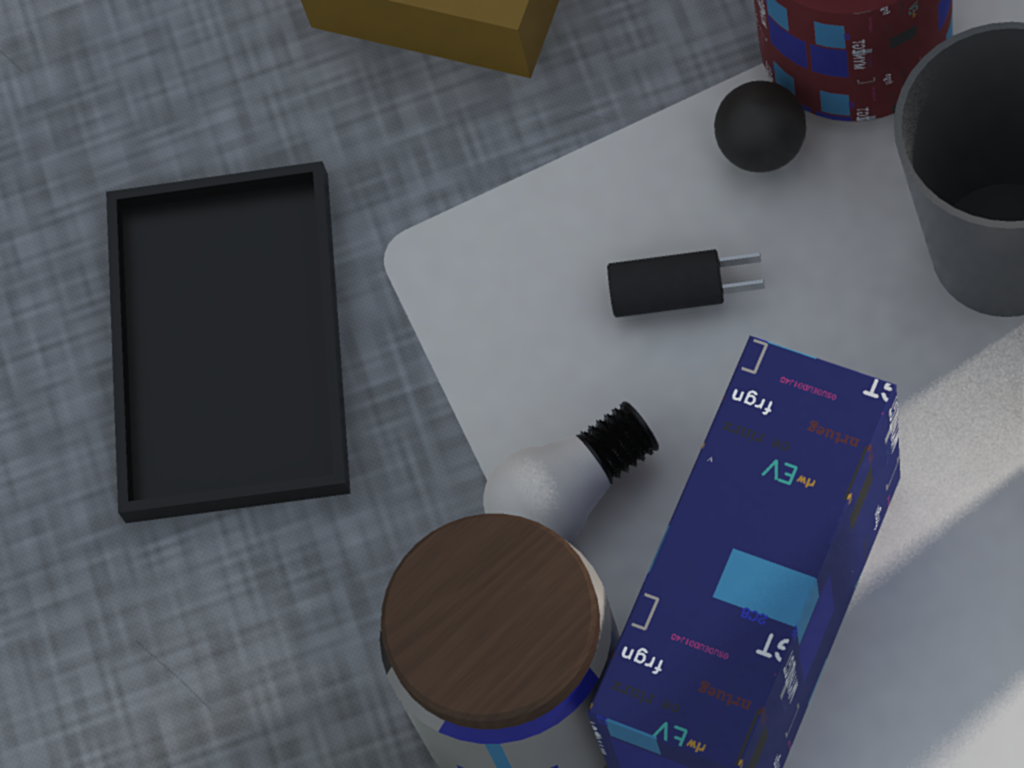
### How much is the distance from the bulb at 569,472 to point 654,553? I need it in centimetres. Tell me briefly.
Close to 5 cm.

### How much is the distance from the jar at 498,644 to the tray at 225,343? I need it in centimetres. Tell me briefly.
Close to 25 cm.

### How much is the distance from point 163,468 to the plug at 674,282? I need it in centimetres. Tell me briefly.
Close to 23 cm.

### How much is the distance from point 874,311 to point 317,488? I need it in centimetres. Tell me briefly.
Close to 25 cm.

